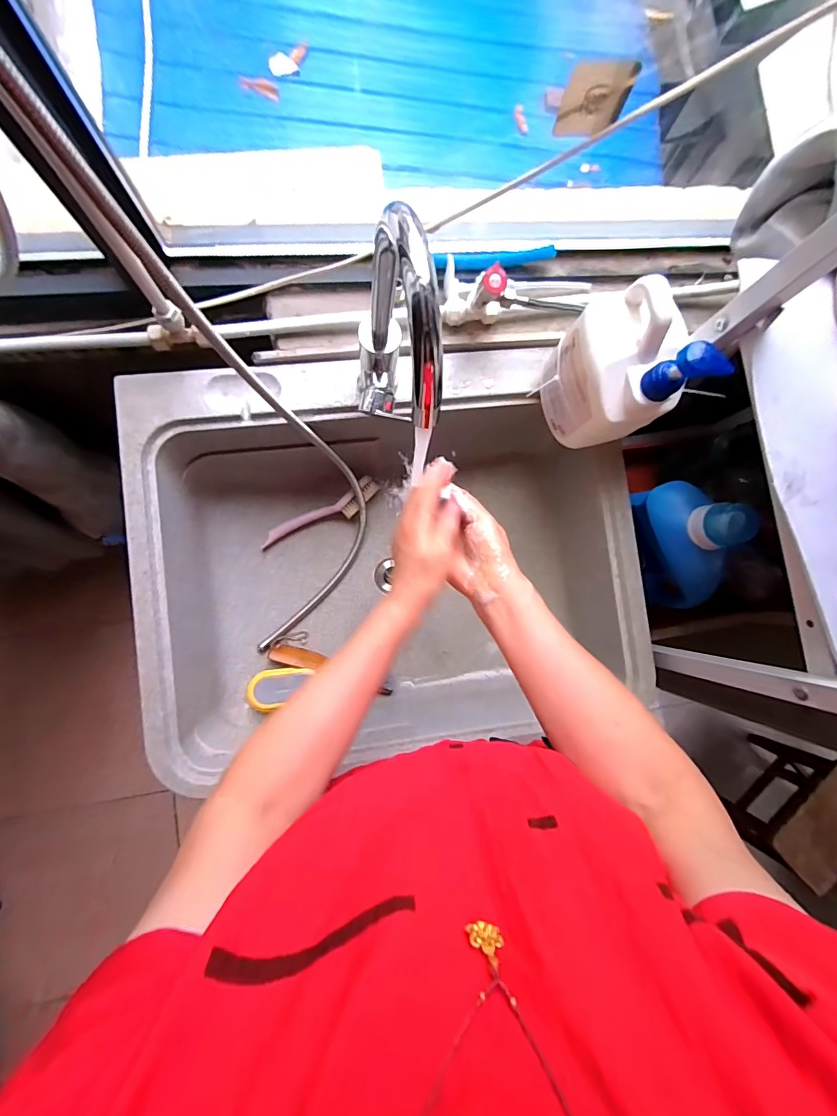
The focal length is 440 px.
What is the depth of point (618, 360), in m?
0.45
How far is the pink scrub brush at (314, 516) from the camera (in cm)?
75.6
